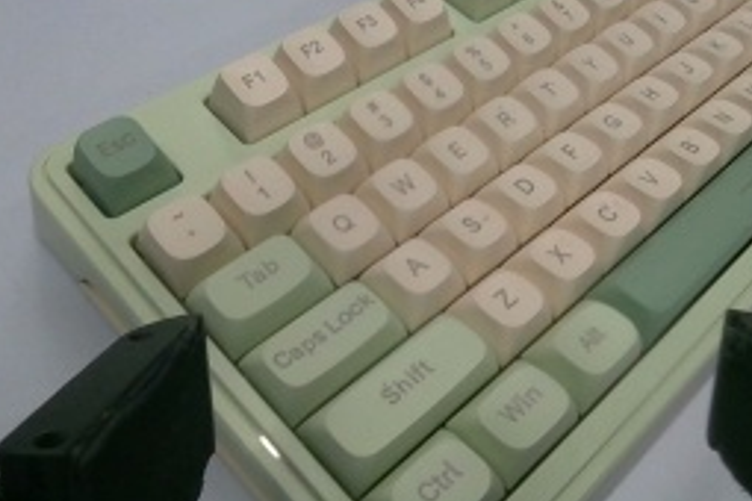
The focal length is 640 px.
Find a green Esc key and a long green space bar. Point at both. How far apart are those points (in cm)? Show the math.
Green Esc key: at (122, 157), depth ≈ 14.0 cm
Long green space bar: at (750, 178), depth ≈ 16.8 cm
Gap in the image plane ≈ 15.4 cm
Depth gap = 16.8 - 14.0 = 2.8 cm
Straight-line distance = sqrt(gap in the image plane^2 + depth gap^2) = sqrt(15.4^2 + 2.8^2) = 15.7 cm
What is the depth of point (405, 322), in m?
0.135
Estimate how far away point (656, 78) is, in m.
0.186
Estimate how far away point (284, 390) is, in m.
0.123
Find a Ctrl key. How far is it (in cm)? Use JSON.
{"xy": [429, 490], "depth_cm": 11.5}
